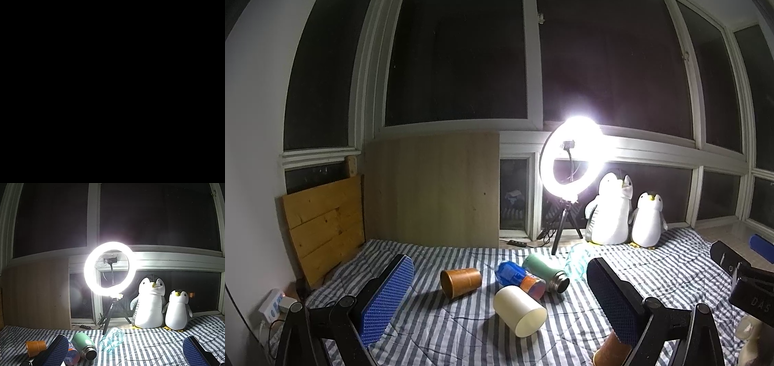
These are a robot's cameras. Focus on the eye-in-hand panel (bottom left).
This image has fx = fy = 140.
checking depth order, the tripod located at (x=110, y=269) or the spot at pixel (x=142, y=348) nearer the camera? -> spot at pixel (x=142, y=348)
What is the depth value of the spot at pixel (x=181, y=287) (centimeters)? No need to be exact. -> 83
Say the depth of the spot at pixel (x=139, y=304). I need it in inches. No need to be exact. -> 29
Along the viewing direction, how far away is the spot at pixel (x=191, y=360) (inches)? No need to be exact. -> 3
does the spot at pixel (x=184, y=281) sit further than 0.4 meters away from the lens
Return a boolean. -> True
